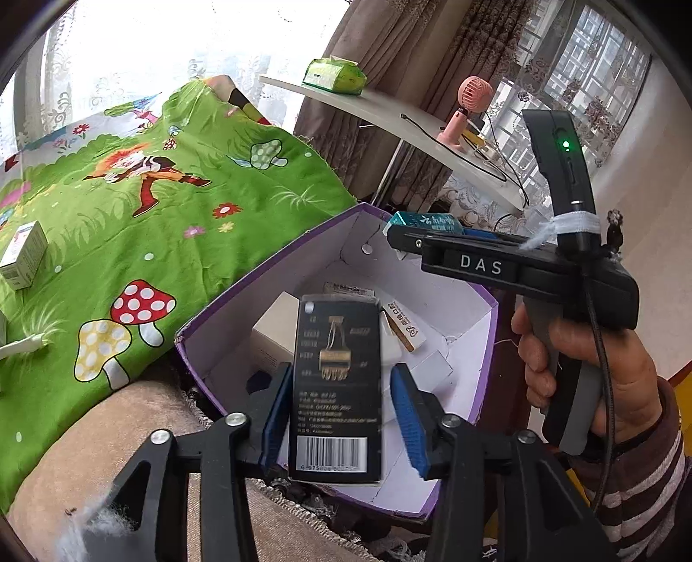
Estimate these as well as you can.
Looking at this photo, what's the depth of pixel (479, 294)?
approx. 33.6 cm
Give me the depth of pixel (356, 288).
approx. 40.6 cm
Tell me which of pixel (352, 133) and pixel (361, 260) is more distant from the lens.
pixel (352, 133)
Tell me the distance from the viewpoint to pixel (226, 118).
approx. 33.2 cm
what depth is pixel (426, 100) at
approx. 104.8 cm
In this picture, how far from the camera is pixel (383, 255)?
approx. 39.6 cm
